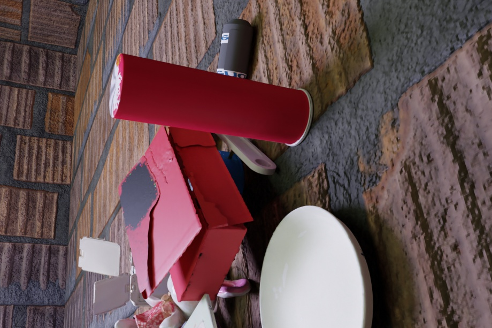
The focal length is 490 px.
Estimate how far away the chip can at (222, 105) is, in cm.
55.1
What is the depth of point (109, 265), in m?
0.834
